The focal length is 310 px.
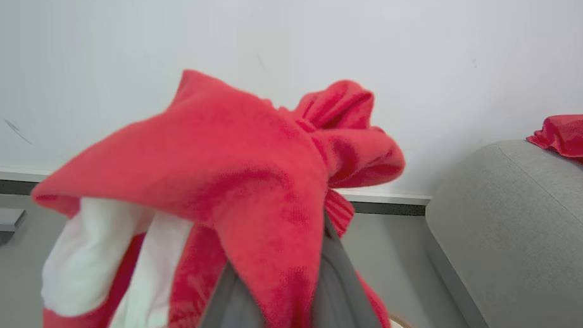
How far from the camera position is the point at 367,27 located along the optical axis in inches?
22.48

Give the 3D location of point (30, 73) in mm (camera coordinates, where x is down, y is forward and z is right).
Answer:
(-165, 531, -475)

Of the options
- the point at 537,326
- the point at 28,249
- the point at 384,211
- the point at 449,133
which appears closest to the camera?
the point at 537,326

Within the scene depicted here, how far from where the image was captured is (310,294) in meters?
0.067

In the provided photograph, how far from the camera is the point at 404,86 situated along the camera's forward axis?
653 millimetres

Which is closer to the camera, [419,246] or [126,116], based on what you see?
[126,116]

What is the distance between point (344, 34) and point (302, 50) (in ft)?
0.267

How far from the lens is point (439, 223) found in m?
0.665

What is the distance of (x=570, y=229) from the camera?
1.451 ft

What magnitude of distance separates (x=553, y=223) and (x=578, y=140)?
0.554ft

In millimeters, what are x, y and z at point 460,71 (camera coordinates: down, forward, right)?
(-191, 650, 350)

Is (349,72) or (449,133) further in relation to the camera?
(449,133)

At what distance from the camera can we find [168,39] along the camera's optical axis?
1.757 feet

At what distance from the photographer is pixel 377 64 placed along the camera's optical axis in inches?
24.28

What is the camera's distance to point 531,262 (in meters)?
0.467

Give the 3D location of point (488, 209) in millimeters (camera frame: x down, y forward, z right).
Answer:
(81, 553, 348)

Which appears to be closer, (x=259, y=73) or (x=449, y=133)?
(x=259, y=73)

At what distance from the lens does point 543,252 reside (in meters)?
0.455

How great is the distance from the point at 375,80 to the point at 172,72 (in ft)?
1.301

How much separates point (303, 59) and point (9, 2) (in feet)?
1.634

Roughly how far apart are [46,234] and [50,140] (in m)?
0.195

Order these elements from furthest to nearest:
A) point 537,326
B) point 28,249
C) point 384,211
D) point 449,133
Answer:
point 384,211 → point 449,133 → point 28,249 → point 537,326

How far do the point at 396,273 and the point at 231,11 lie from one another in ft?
2.119
